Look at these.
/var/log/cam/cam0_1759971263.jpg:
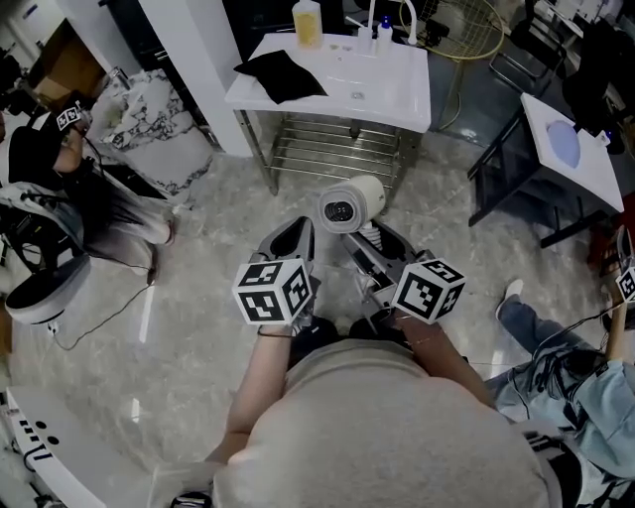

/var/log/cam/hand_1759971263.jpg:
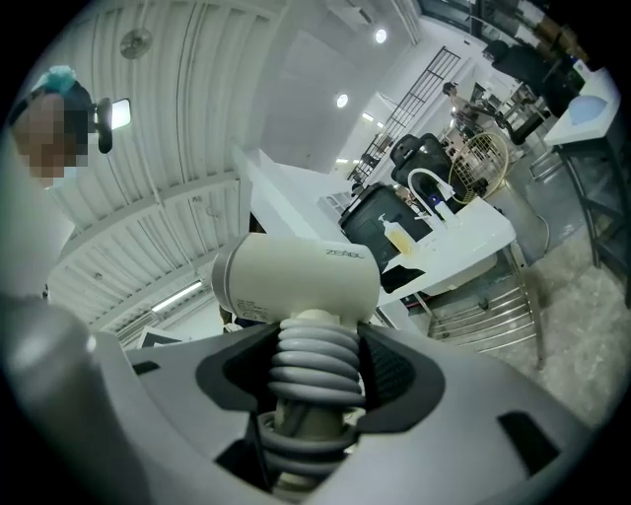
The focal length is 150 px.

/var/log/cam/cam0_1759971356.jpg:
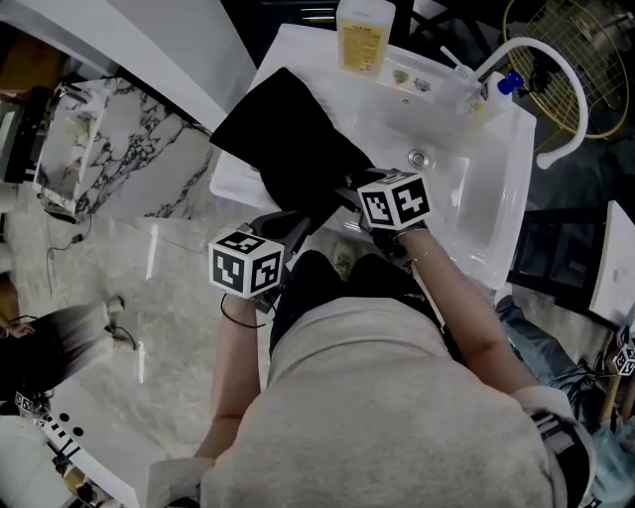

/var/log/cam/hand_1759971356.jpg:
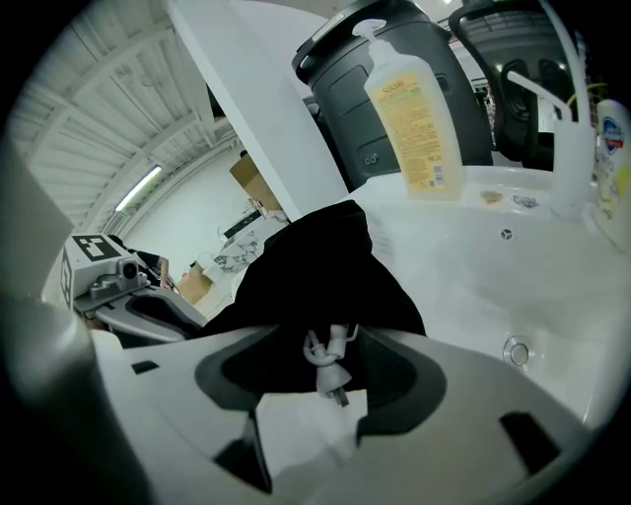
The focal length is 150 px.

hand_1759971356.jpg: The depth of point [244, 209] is 3.3 meters.
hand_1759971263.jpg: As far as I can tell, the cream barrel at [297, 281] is 0.1 meters from the camera.
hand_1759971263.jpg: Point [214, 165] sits 1.6 meters from the camera.
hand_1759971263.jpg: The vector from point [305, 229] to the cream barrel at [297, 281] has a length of 1.2 meters.
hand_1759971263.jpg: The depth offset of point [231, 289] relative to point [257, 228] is -3.0 meters.
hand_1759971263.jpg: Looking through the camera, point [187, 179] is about 1.5 meters away.
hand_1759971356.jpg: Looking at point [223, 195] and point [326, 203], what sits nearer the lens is point [326, 203].
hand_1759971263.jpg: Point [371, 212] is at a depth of 1.2 meters.
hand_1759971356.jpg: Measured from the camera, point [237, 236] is 1.1 meters away.
